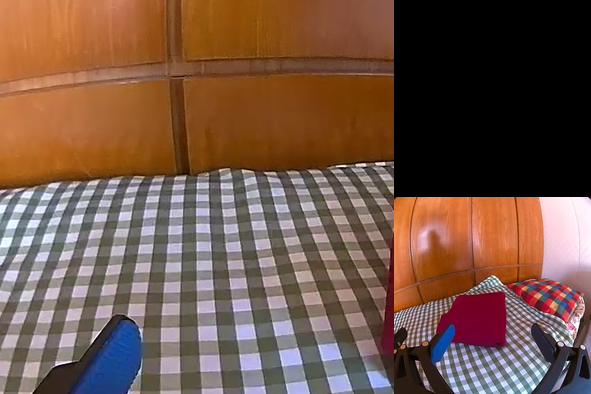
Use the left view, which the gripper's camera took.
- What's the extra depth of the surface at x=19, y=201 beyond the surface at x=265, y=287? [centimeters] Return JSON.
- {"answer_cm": 17.9}
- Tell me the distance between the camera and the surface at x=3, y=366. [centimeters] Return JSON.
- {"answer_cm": 30.7}
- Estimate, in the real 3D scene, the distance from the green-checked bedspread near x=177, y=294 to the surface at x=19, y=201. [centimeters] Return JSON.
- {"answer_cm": 29.2}
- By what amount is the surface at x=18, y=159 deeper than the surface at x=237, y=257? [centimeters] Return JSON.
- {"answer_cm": 20.7}
